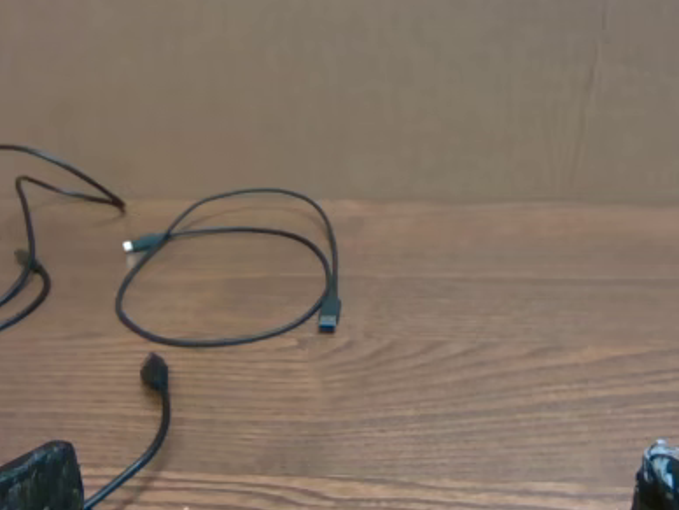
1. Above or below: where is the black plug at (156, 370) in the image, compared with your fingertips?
above
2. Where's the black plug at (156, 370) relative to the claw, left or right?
left
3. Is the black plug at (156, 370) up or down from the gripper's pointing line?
down
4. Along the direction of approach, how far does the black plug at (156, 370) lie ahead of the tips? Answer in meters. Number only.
0.233
